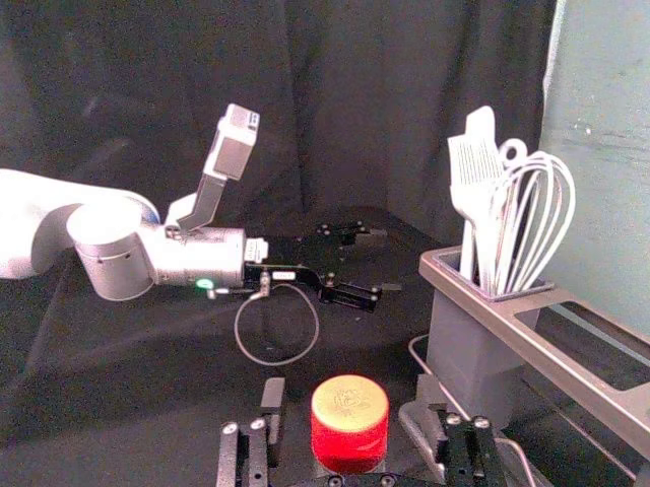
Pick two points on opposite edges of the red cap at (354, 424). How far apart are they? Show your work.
Physical size ≈ 2.9 cm
Endpoints: (310, 424), (388, 424)
Apparent size = 388 - 310 = 78 px
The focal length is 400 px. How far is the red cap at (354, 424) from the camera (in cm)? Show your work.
Distance = focal length * physical size / apparent size = 400 * 2.9 / 78 = 14.9 cm
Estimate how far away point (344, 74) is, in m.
0.76
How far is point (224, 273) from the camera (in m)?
0.37
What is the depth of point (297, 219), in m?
0.83
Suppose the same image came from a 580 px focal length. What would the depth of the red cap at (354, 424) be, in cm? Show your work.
Distance = focal length * physical size / apparent size = 580 * 2.9 / 78 = 21.6 cm
